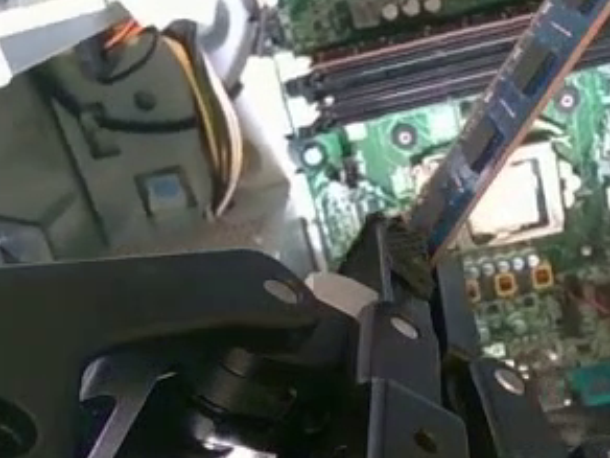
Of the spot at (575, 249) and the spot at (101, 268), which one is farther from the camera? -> The spot at (575, 249).
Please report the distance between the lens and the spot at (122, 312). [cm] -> 9.1 cm.
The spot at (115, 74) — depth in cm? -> 39.6 cm.
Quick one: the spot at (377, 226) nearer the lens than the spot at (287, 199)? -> Yes.
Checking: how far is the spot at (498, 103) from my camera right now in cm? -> 16.2 cm.
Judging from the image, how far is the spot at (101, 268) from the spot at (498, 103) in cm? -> 9.4 cm.
